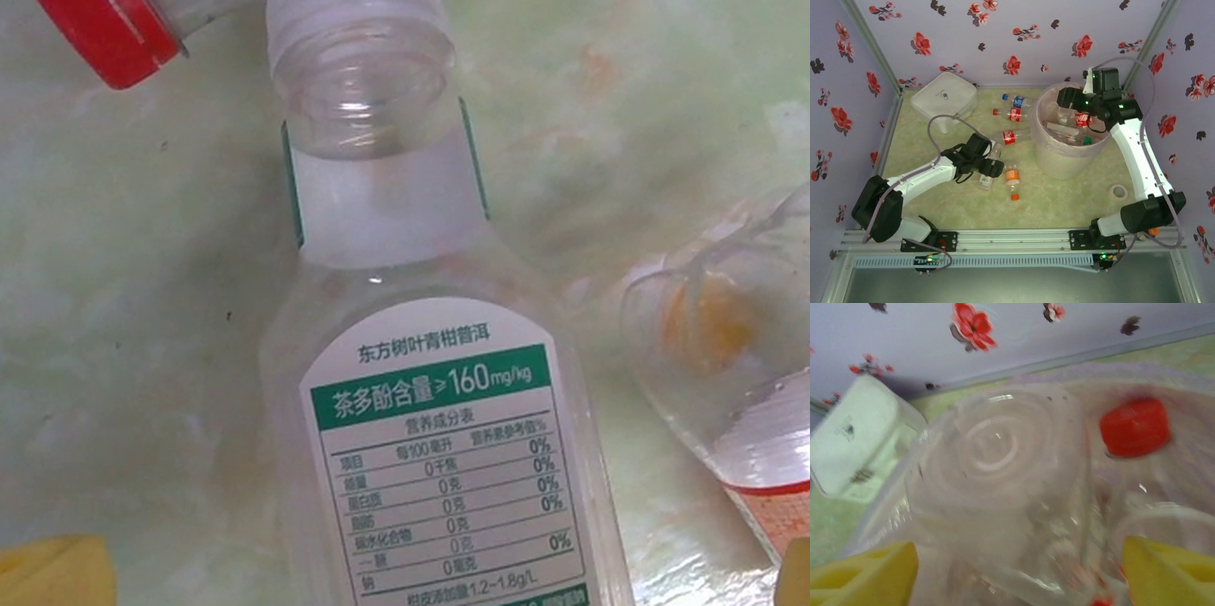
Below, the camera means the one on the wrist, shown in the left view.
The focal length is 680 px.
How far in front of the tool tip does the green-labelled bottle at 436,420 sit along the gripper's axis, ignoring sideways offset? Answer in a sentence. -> The remaining forward travel before the fingers are even with the green-labelled bottle at 436,420 is 2.0 centimetres.
